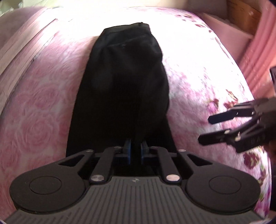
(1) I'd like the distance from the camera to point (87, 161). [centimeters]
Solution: around 7.9 centimeters
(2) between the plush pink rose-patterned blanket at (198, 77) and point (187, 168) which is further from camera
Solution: the plush pink rose-patterned blanket at (198, 77)
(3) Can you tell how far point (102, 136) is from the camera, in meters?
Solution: around 0.237 meters
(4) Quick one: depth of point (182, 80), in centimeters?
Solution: around 33.5 centimeters
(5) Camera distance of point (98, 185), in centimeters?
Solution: around 5.7 centimeters
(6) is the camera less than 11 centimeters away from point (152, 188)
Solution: yes
